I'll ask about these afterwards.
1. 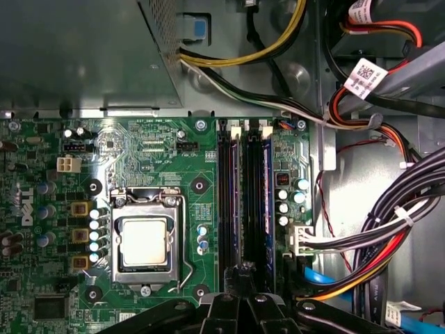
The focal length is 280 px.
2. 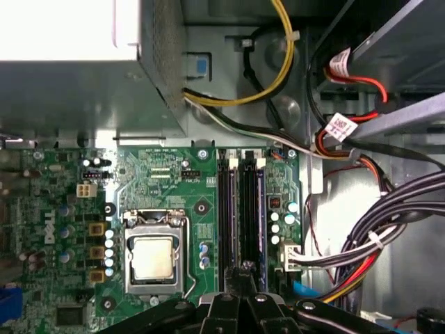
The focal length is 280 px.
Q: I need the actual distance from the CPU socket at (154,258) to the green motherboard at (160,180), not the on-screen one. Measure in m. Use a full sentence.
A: In the real scene, the CPU socket at (154,258) and the green motherboard at (160,180) are separated by 0.061m, point to point.
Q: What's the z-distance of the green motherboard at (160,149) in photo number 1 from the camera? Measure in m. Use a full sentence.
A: Seen from the camera, the green motherboard at (160,149) in photo number 1 lies at a depth of 0.198m.
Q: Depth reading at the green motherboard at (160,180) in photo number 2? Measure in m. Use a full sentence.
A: Along the camera's viewing axis, the green motherboard at (160,180) in photo number 2 is 0.224m out.
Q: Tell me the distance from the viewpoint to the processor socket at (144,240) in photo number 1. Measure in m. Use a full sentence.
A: The estimated depth of the processor socket at (144,240) in photo number 1 from the camera is 0.189m.
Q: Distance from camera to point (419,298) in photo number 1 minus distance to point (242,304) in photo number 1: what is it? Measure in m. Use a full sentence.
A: The depth of point (419,298) in photo number 1 minus the depth of point (242,304) in photo number 1 comes out to 0.104m.
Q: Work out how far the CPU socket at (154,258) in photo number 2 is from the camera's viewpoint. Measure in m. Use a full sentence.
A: Looking through the camera, the CPU socket at (154,258) in photo number 2 is about 0.215m away.
